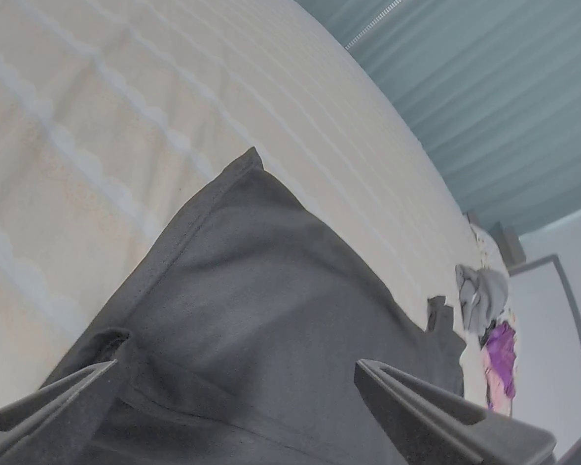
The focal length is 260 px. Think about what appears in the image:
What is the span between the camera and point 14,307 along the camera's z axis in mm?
78

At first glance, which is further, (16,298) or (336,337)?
(336,337)

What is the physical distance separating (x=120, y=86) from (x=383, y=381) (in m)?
0.266

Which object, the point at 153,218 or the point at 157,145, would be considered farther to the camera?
the point at 157,145

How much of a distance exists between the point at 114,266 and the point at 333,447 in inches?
8.66

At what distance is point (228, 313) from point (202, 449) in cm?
8.6

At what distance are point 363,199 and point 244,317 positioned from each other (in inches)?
11.19

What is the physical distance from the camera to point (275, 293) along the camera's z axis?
0.194 meters

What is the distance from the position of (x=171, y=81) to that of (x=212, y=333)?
0.234 m

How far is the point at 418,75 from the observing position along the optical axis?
4.195 ft

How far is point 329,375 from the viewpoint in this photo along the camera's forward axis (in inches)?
7.96

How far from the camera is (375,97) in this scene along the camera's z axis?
2.859 ft

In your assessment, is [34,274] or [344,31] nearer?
[34,274]

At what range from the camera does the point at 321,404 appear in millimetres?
184

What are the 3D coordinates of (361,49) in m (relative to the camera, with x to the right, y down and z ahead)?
(0.438, -1.029, 1.281)

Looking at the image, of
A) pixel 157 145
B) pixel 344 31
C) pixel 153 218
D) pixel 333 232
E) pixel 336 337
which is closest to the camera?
pixel 153 218

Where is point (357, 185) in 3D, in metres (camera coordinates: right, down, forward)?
(0.105, -0.072, 0.397)

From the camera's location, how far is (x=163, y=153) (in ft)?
0.583

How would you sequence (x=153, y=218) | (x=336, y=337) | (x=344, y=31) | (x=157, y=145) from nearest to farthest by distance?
(x=153, y=218) → (x=157, y=145) → (x=336, y=337) → (x=344, y=31)

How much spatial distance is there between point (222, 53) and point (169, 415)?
0.397 metres

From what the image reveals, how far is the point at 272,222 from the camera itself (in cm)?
21.6

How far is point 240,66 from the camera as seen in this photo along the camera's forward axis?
12.40 inches

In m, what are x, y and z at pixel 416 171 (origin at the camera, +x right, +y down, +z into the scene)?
(0.400, -0.191, 0.779)
